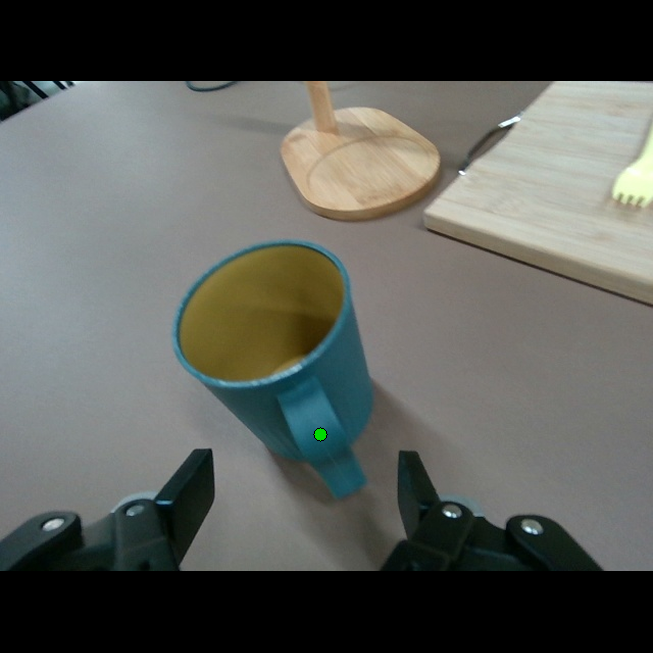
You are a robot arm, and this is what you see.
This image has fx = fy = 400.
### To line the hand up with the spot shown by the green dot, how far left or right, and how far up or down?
Adjust 0.7 centimeters to the right and 2.4 centimeters up.

